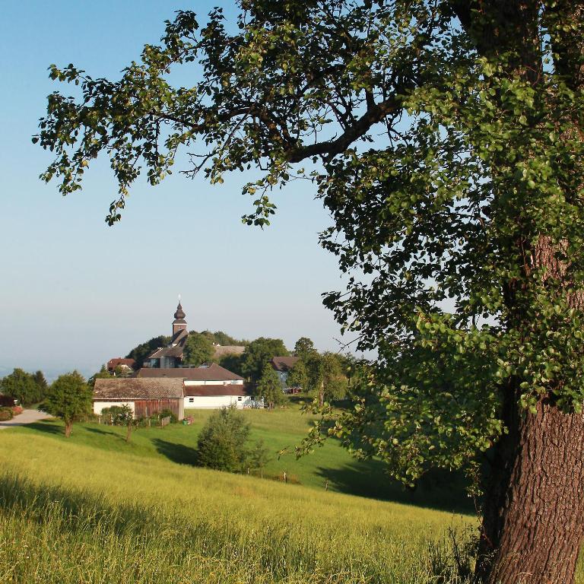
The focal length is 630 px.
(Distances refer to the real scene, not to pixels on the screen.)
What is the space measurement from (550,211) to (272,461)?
54.9m

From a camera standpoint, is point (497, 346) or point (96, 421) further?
point (96, 421)

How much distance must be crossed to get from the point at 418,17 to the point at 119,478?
26.2 meters

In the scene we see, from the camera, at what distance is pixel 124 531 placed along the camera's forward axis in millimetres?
7656

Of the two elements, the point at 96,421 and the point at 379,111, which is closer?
the point at 379,111

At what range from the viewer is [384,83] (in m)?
9.15

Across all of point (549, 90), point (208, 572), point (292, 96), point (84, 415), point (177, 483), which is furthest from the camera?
point (84, 415)

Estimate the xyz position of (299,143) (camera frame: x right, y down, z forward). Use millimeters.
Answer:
(108, -2220, 9391)

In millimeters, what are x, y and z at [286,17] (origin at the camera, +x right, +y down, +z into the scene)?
(-89, -4294, 9852)

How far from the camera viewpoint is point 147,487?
2645 cm

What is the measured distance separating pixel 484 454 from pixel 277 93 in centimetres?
604

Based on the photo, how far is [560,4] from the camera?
28.0 feet

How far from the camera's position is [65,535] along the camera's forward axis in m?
6.61

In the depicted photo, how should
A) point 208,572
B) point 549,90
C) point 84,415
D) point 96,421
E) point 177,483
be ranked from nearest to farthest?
point 208,572 → point 549,90 → point 177,483 → point 84,415 → point 96,421

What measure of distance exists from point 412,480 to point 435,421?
167 centimetres

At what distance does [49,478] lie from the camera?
22.1 metres

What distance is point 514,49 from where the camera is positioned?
8.31 meters

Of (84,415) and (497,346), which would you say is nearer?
(497,346)

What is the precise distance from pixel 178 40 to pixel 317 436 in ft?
21.4

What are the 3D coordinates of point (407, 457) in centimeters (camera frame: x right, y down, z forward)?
(145, 207, 787)

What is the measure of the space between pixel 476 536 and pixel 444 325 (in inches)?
152

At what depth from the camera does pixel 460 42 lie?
27.4 ft

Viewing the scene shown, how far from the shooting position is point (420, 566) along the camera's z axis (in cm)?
776
